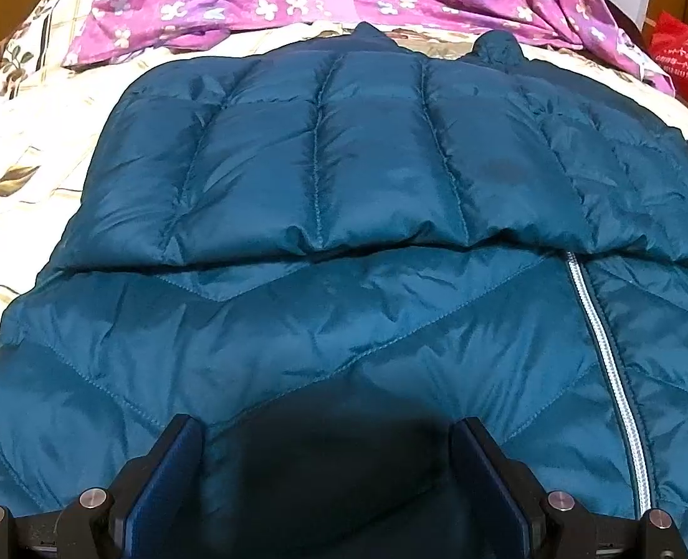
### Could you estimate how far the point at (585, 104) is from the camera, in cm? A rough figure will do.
22 cm.

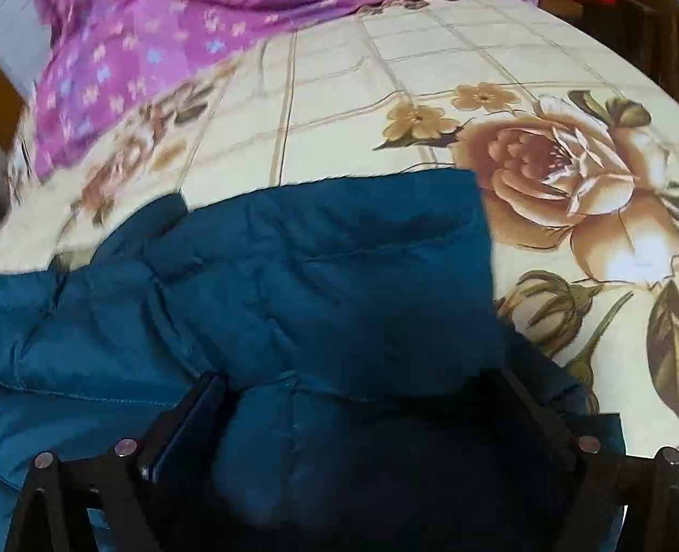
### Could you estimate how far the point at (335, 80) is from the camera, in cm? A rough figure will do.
30 cm.

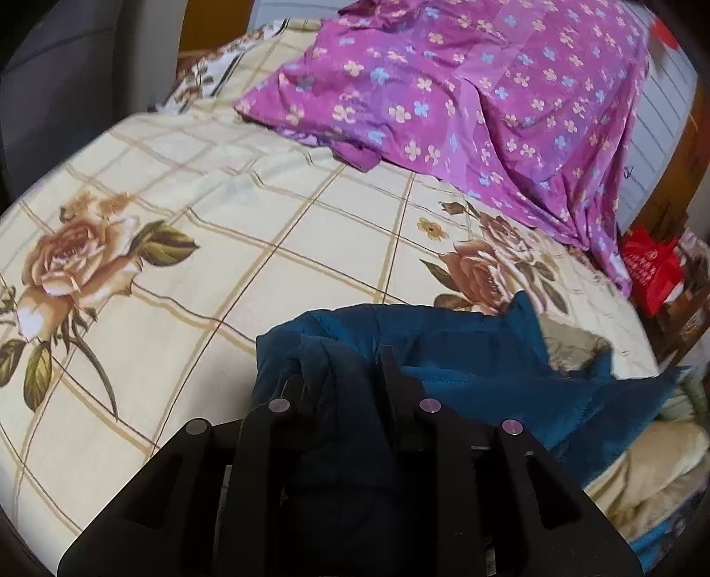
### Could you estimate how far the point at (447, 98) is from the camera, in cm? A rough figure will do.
45 cm.

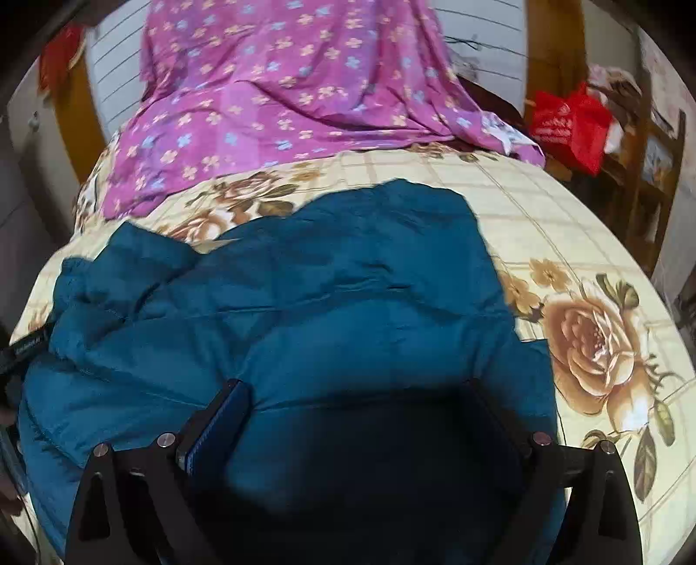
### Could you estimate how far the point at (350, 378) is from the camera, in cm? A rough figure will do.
11 cm.

